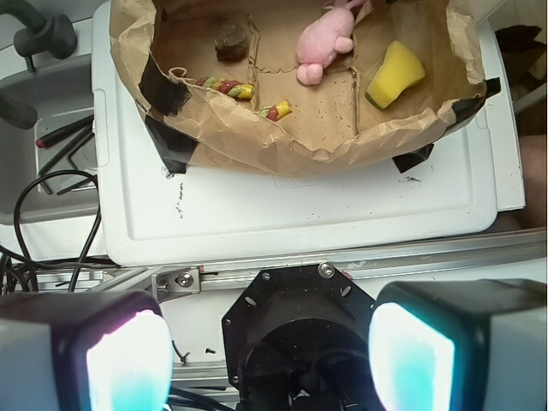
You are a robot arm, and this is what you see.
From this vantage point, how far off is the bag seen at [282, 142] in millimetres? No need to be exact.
159 mm
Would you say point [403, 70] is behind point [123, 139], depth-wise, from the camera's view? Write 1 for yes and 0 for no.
0
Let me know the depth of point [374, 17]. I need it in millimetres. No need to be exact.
291 mm
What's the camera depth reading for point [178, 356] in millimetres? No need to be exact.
318 mm
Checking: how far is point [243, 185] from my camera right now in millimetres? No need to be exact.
305 mm
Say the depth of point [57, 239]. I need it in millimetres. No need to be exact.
321 mm
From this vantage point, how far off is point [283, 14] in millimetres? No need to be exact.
294 mm
